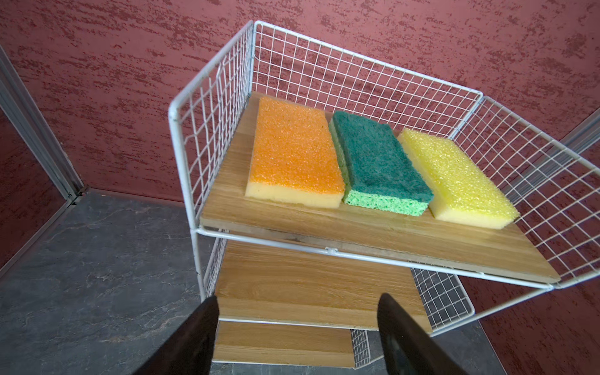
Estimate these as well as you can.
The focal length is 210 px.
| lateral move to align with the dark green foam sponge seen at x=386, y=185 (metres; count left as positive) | -0.070 |
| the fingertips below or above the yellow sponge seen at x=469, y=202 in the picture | below |
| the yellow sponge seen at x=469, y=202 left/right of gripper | right |
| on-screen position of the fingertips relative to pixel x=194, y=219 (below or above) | below |
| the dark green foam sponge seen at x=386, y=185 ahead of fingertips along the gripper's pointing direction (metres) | 0.084 |
